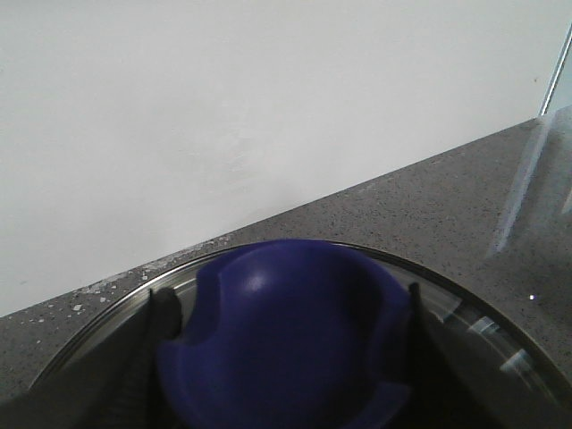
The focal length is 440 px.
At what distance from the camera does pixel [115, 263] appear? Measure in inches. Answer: 15.6 inches.
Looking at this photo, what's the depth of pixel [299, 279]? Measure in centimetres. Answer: 11.7 centimetres.
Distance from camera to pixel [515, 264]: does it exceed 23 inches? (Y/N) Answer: N.
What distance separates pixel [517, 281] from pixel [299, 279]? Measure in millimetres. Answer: 341 millimetres.
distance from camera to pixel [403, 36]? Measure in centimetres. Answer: 44.3 centimetres.
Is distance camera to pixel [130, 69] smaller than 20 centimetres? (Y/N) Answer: N.
